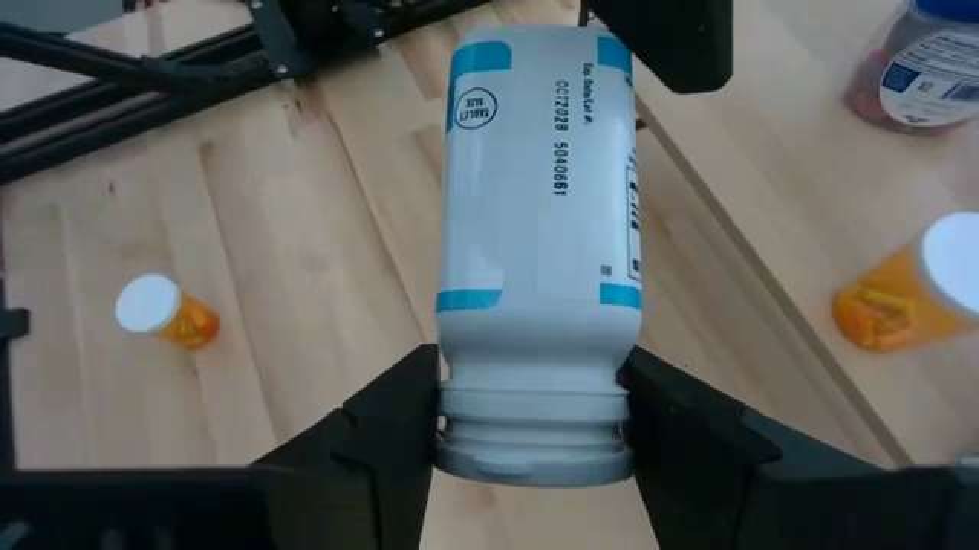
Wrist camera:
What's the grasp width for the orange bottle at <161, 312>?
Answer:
4.4 centimetres
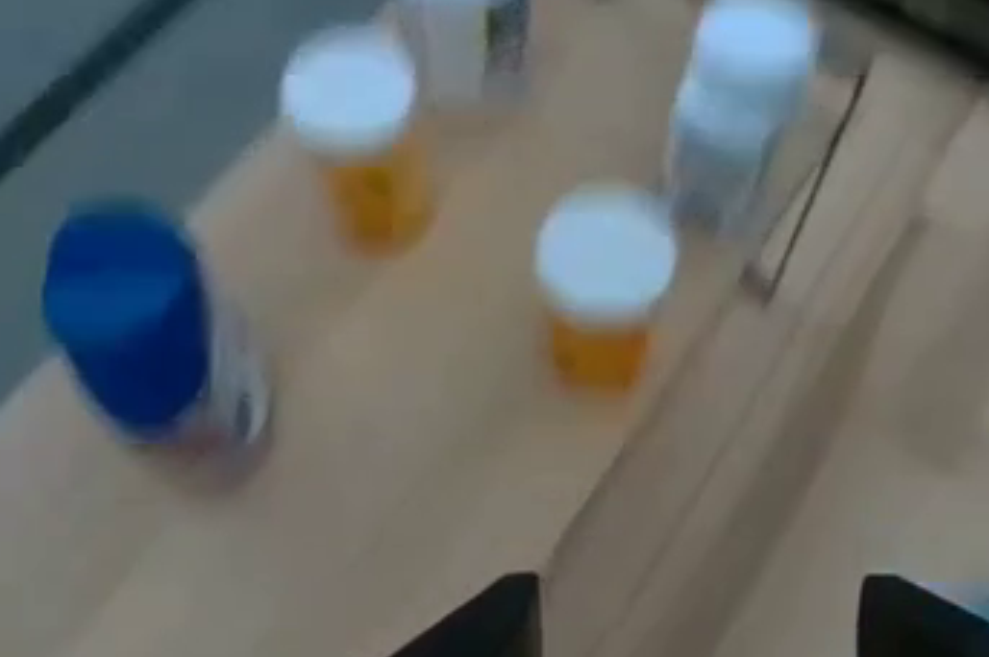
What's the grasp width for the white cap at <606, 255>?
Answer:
4.4 centimetres
